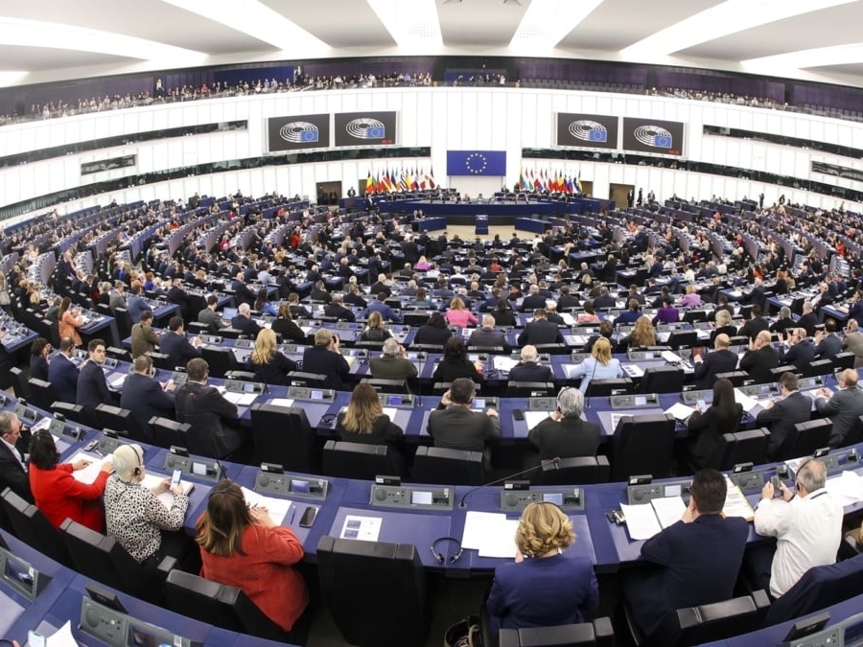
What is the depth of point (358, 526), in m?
5.016
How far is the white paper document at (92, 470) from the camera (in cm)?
581.6
